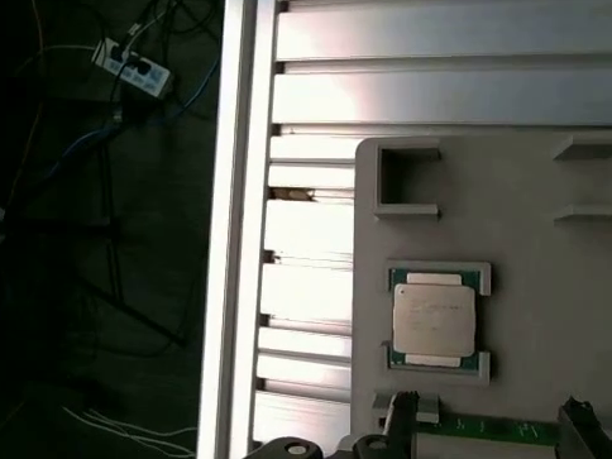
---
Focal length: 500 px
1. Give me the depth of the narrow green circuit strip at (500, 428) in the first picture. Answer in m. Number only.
0.250
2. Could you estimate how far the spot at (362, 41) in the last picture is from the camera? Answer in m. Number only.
0.295
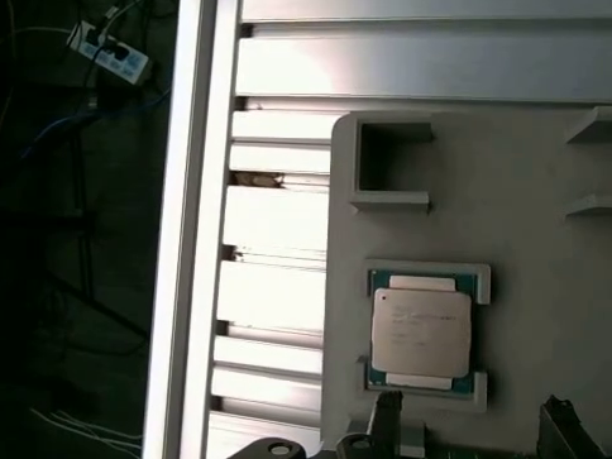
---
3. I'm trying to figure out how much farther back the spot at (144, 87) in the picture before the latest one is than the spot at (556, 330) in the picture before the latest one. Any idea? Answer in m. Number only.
0.841
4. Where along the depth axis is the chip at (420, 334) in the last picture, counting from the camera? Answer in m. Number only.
0.214
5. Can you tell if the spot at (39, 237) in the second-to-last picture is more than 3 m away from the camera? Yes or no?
No
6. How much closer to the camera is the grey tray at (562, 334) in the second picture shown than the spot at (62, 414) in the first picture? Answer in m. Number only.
0.942
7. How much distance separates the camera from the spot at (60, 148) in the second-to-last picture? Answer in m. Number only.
1.192
